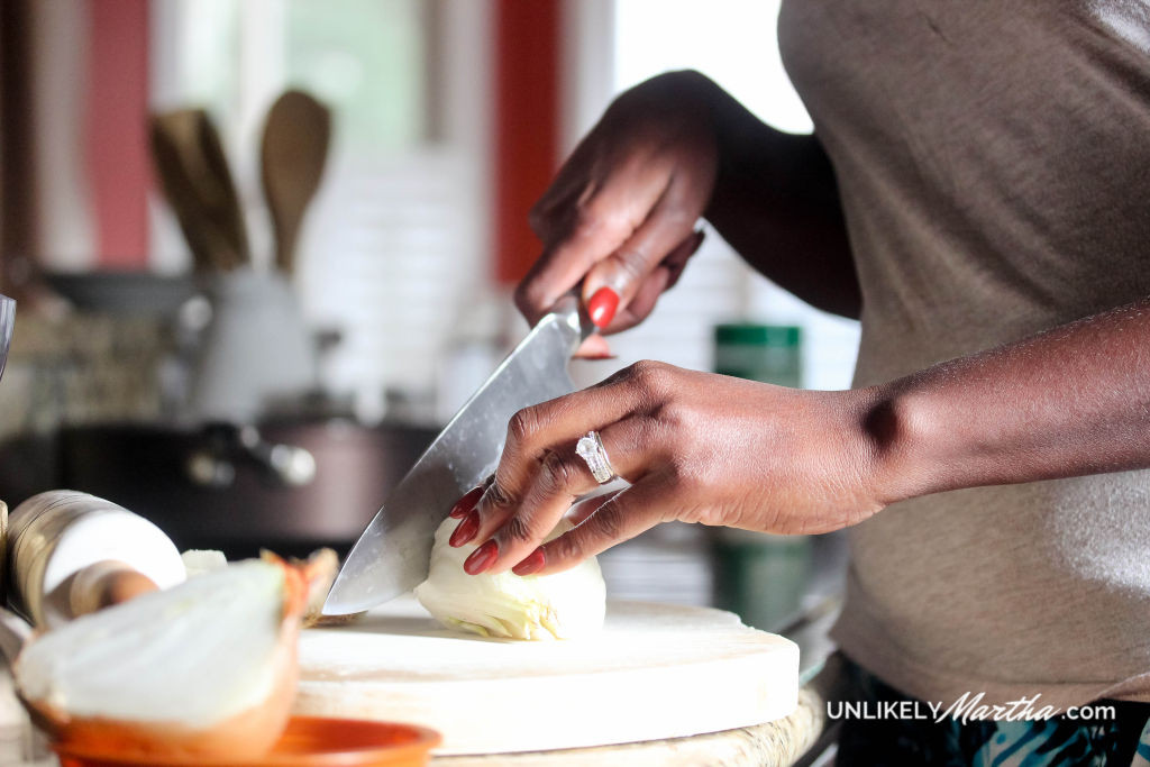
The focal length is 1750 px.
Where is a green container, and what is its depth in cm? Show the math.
Position in the image: (745, 554)
Edge pixels: (760, 326), (763, 629)
Span in the image = √((763 − 760)² + (629 − 326)²) = 303 px
Actual span ≈ 20.8 cm
Depth = focal length × actual span ÷ span in the image = 1750 × 20.8 ÷ 303 = 120.1 cm
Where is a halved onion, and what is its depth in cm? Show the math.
Position in the image: (175, 667)
Edge pixels: (28, 706), (297, 635)
Span in the image = √((297 − 28)² + (706 − 635)²) = 278 px
Actual span ≈ 7.8 cm
Depth = focal length × actual span ÷ span in the image = 1750 × 7.8 ÷ 278 = 49.1 cm
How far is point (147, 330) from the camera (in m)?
1.631
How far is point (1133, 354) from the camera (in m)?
0.610
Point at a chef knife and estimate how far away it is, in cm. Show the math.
Position in the image: (457, 465)
Edge pixels: (337, 614), (578, 303)
Span in the image = √((578 − 337)² + (614 − 303)²) = 393 px
Actual span ≈ 16.8 cm
Depth = focal length × actual span ÷ span in the image = 1750 × 16.8 ÷ 393 = 74.8 cm
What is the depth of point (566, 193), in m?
0.823
